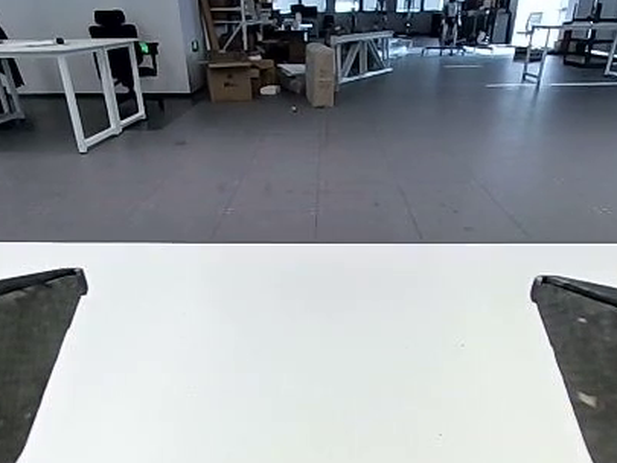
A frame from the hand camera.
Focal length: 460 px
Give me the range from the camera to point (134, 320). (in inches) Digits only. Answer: 13.7
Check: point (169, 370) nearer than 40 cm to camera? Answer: Yes
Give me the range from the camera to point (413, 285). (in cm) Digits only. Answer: 38.2
